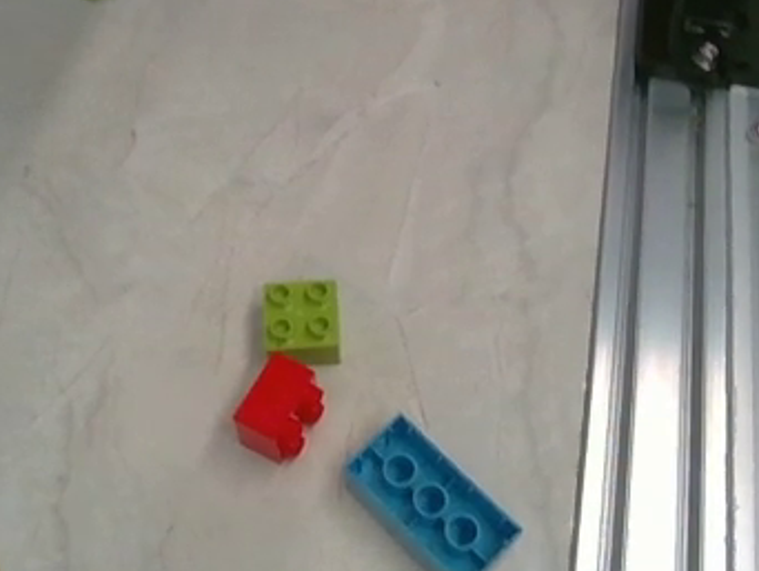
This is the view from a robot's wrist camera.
**Which way does the small blue brick at (418, 494) have to go in the picture to reach the green brick at (300, 309)? Up or down? Format: JSON**
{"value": "up"}

**The green brick at (300, 309) is fixed in place; which horizontal direction should the small blue brick at (418, 494) be shifted to reach it? Format: JSON**
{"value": "left"}

**Is the small blue brick at (418, 494) positioned on the right or on the left of the red lego at (280, 405), as seen in the image? Format: JSON**
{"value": "right"}

**Is the green brick at (300, 309) located up or down from the red lego at (280, 405), as seen in the picture? Format: JSON**
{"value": "up"}

